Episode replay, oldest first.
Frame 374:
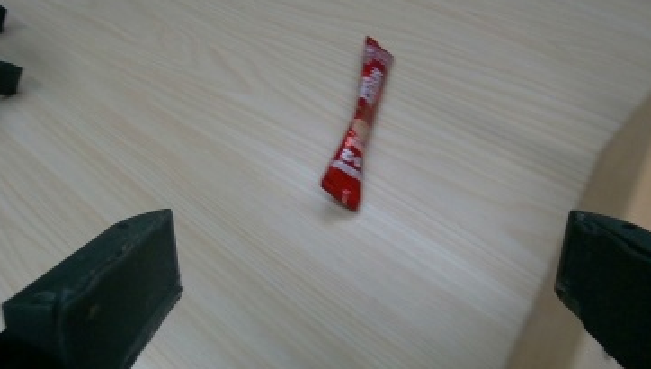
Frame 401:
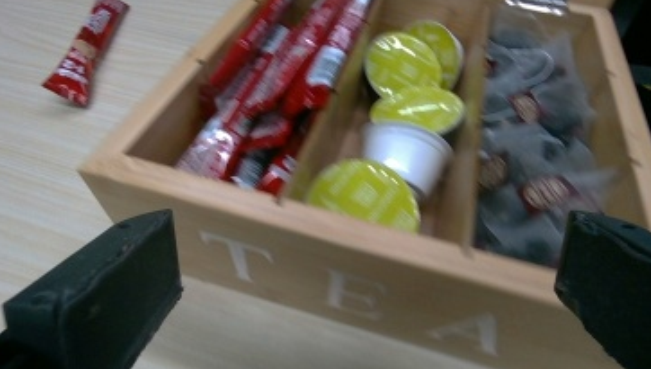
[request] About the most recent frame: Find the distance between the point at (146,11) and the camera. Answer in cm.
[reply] approximately 37.3 cm
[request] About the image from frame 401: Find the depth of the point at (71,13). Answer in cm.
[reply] approximately 36.4 cm
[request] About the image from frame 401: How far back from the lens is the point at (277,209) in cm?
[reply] approximately 14.4 cm
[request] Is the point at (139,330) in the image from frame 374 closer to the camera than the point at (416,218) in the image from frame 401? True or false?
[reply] true
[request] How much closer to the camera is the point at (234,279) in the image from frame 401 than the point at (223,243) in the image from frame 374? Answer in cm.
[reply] 3.1 cm
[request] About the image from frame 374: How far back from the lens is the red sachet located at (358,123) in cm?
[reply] approximately 24.1 cm
